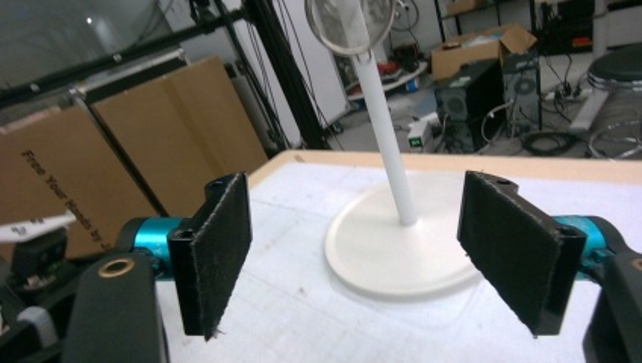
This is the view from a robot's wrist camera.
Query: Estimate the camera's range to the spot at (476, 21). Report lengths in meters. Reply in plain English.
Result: I'd estimate 2.74 m.
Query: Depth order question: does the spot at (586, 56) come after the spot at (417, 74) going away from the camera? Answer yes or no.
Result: no
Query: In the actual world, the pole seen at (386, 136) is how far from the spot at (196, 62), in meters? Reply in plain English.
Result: I get 1.95 m.
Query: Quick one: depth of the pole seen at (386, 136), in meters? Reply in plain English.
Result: I'd say 0.32 m.
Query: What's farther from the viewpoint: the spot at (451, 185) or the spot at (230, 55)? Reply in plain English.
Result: Farther: the spot at (230, 55)
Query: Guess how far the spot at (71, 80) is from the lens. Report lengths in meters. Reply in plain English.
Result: I'd estimate 1.02 m.
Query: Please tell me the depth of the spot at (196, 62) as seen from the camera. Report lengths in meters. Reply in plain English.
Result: That's 1.96 m.
